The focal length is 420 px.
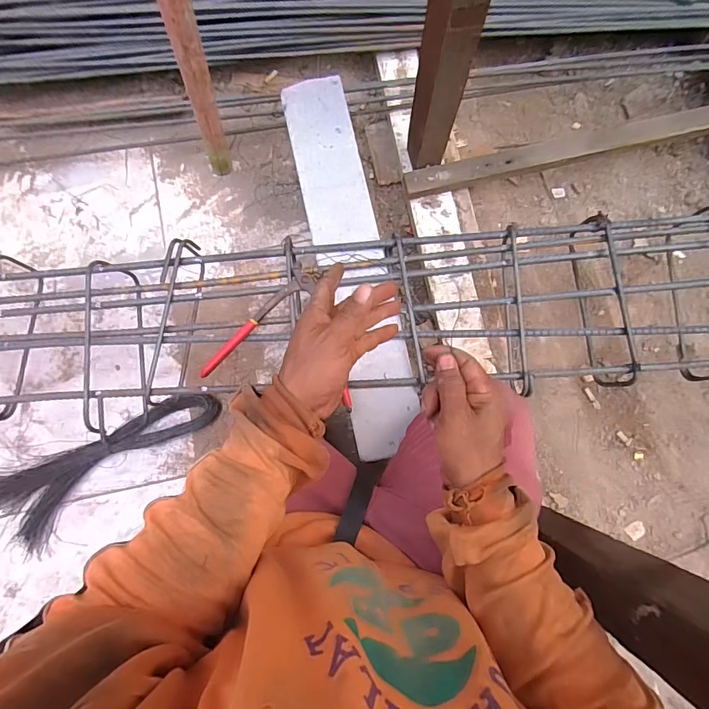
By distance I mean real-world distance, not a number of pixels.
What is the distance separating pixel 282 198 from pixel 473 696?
0.83m

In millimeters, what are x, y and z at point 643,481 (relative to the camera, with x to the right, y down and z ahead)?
(540, 237, 782)

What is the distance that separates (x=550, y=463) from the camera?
2.568 ft

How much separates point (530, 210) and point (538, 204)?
23mm

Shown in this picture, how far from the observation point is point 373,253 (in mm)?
619

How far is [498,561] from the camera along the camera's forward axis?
325mm

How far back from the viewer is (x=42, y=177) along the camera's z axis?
873 millimetres

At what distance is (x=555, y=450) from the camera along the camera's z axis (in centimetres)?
78.4

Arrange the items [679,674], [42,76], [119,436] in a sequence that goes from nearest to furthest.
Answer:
1. [679,674]
2. [119,436]
3. [42,76]

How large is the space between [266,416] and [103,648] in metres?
0.16

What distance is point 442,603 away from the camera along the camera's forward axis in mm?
349

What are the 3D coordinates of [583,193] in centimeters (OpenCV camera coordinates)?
(48.4, -34.0, 88.7)

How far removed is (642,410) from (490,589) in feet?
2.14

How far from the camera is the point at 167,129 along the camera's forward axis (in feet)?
2.95

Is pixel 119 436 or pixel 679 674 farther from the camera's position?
pixel 119 436

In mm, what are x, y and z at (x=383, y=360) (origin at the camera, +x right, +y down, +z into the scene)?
(41, 8, 597)

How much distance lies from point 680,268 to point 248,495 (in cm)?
96.9

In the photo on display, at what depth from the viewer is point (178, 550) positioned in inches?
11.84

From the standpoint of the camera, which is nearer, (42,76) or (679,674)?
(679,674)

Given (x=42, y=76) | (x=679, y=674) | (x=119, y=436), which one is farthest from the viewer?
(x=42, y=76)

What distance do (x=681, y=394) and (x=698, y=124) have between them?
0.51 metres

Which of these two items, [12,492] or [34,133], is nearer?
[12,492]

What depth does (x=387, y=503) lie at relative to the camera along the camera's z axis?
48.3cm
